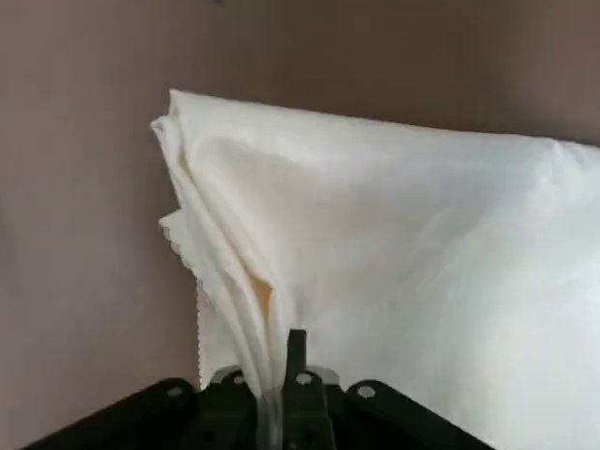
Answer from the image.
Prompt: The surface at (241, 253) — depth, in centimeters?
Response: Roughly 14.2 centimeters.

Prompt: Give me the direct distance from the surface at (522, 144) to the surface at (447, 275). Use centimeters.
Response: 7.7 centimeters or so.

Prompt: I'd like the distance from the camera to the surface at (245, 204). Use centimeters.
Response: That's 15.3 centimeters.

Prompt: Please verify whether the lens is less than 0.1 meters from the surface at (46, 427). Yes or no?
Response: no

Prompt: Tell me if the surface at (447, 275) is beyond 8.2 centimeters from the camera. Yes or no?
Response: yes

